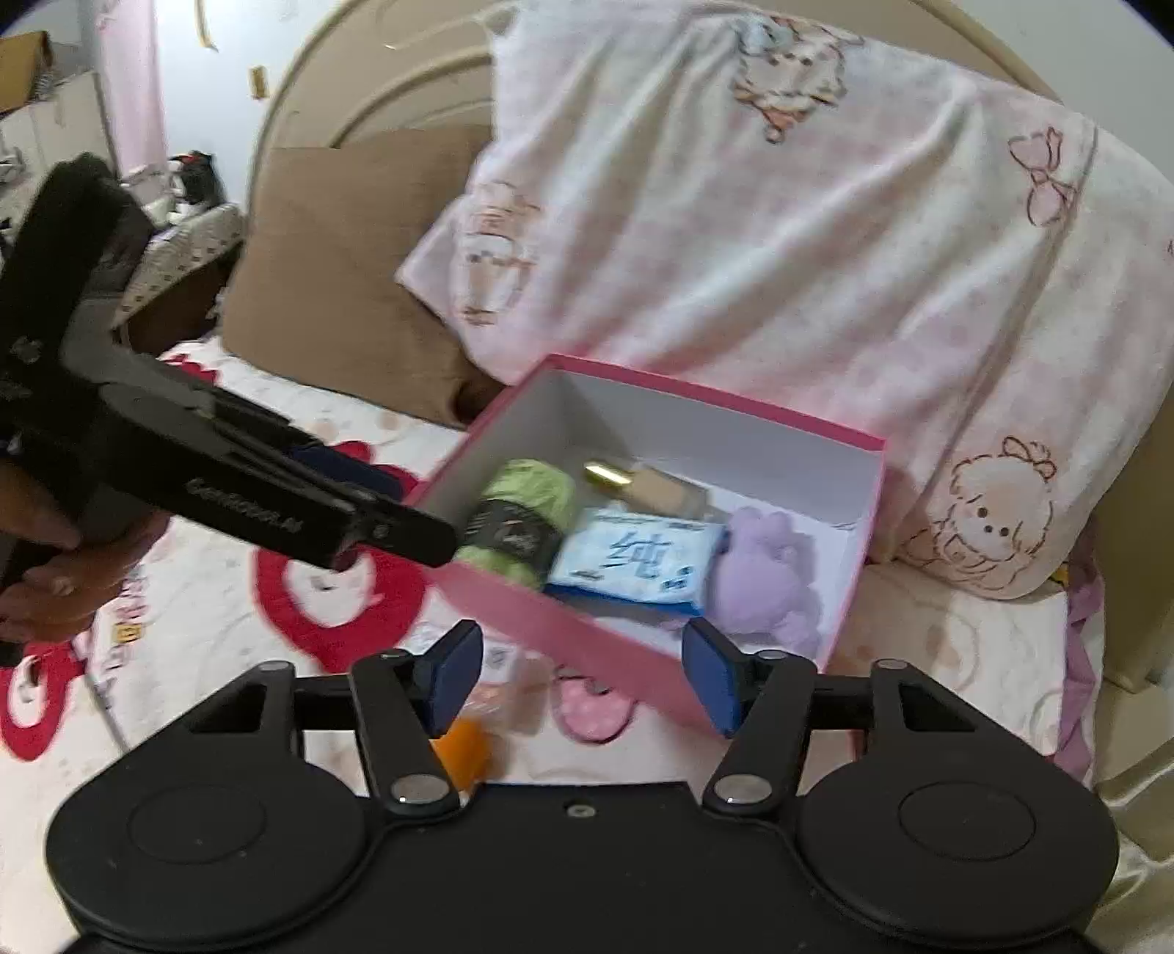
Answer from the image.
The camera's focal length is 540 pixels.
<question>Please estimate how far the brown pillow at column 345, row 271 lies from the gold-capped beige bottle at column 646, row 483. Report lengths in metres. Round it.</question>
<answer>0.42 m</answer>
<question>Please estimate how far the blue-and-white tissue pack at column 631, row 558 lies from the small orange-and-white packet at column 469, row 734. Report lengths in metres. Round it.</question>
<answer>0.16 m</answer>
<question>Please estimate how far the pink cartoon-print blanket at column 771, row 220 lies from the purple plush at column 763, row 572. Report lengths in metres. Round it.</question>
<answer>0.24 m</answer>
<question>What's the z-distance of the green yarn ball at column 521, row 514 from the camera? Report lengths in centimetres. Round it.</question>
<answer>37 cm</answer>
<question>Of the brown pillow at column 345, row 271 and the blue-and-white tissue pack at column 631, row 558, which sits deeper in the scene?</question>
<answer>The brown pillow</answer>
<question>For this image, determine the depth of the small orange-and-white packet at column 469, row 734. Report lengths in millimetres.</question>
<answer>311 mm</answer>
